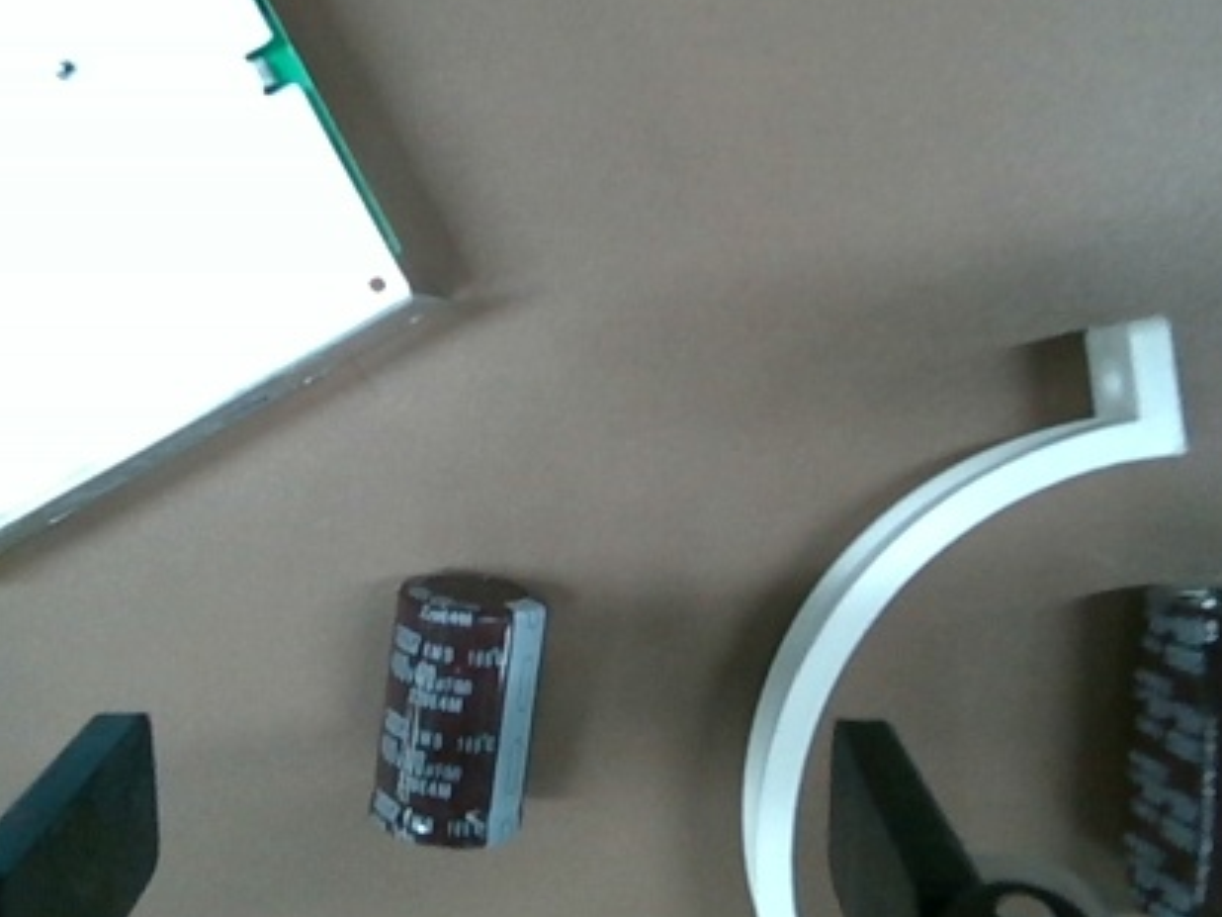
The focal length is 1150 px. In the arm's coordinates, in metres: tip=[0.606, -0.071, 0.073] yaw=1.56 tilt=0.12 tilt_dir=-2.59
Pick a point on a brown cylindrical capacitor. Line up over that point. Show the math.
Brown cylindrical capacitor: pixel (467, 642)
Going straight down, the gripper lands at: (530, 675)
Error right in the picture ≈ -0.011 m
Error up in the picture ≈ 0.007 m
Picture right, in the arm's axes = (cos(yaw), sin(yaw)) = (cos(1.56), sin(1.56)) = (0.011, 1.000)
Picture up, in the arm's axes = (-sin(yaw), cos(yaw)) = (-1.000, 0.011)
Move = error right × picture right + error up × picture up = -0.011 × (0.011, 1.000) + 0.007 × (-1.000, 0.011) = (-0.007, -0.011) m
Goal = tip + move = (0.606, -0.071) + (-0.007, -0.011) = (0.599, -0.082) m
Distance to move = √((-0.007)² + (-0.011)²) = 0.013 m
Already lined up (within 0.02 m)? 0.013 < 0.02, so yes
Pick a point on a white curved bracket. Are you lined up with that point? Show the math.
White curved bracket: pixel (1137, 422)
Going straight down, the gripper lands at: (530, 675)
Error right in the picture ≈ 0.111 m
Error up in the picture ≈ 0.047 m
Picture right, in the arm's axes = (cos(yaw), sin(yaw)) = (cos(1.56), sin(1.56)) = (0.011, 1.000)
Picture up, in the arm's axes = (-sin(yaw), cos(yaw)) = (-1.000, 0.011)
Move = error right × picture right + error up × picture up = 0.111 × (0.011, 1.000) + 0.047 × (-1.000, 0.011) = (-0.046, 0.112) m
Goal = tip + move = (0.606, -0.071) + (-0.046, 0.112) = (0.560, 0.041) m
Distance to move = √((-0.046)² + 0.112²) = 0.121 m
Lined up (within 0.02 m)? 0.121 ≥ 0.02, so no
